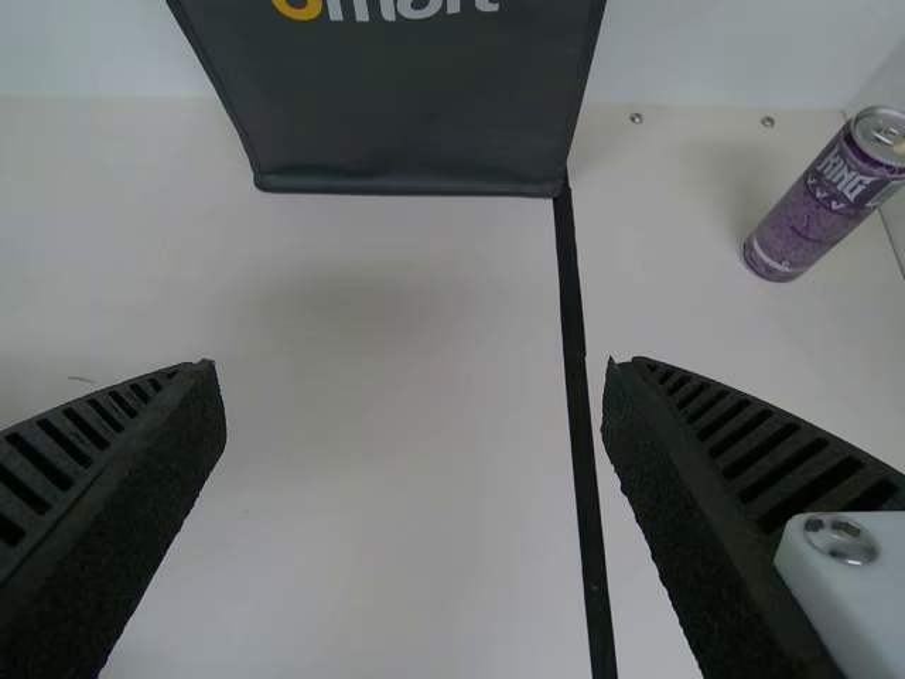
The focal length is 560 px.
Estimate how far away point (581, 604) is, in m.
0.390
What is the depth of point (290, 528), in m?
0.408
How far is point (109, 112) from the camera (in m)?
0.577
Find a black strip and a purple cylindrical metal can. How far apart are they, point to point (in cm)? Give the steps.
Black strip: at (601, 642), depth ~ 37.9 cm
Purple cylindrical metal can: at (856, 173), depth ~ 37.8 cm
Difference in the image plane ~ 36.7 cm
Depth difference = 37.9 - 37.8 = 0.1 cm
Total distance = sqrt(difference in the image plane**2 + depth difference**2) = sqrt(36.7**2 + 0.1**2) = 36.7 cm
